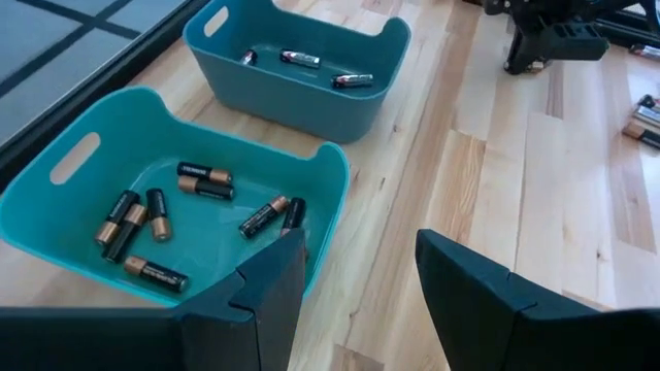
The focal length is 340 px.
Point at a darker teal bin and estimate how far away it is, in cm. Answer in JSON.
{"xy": [387, 46], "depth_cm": 37.6}
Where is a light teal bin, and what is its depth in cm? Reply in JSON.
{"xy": [62, 223], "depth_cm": 24.7}
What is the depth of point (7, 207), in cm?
20.8
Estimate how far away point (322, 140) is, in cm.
35.8
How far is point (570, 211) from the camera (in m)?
0.340
